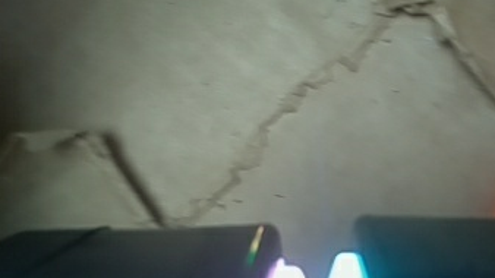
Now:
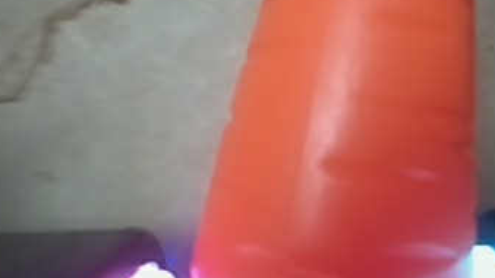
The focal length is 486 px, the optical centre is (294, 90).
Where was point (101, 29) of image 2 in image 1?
[288, 125]
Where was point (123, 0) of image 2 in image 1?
[295, 111]
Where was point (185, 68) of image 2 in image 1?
[329, 134]
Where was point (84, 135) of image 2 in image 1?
[292, 173]
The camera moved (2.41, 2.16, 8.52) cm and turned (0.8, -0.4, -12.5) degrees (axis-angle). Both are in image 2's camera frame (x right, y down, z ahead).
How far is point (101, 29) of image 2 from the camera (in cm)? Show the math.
Same point in image 1: (288, 125)
Lens distortion: small
With the camera's turn undone = (288, 125) rotated by (-0.8, 0.4, 12.5) degrees = (283, 130)
Disparity in x = 283 - 101 = 182 px
Pixels from centre = 283 - 294 = -11 px
Depth = (focal length * move right - pixels from centre * move ahead) / disparity = (486 * 2.41 - (-11) * 8.52) / 182 = (1171.26 - (-93.72)) / 182 = 1264.98 / 182 = 7.0 cm
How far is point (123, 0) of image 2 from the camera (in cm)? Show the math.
Same point in image 1: (295, 111)
Lens distortion: small
With the camera's turn undone = (295, 111) rotated by (-0.8, 0.4, 12.5) degrees = (293, 118)
Disparity in x = 293 - 123 = 170 px
Pixels from centre = 293 - 294 = -1 px
Depth = (focal length * move right - pixels from centre * move ahead) / disparity = (486 * 2.41 - (-1) * 8.52) / 170 = (1171.26 - (-8.52)) / 170 = 1179.78 / 170 = 6.9 cm
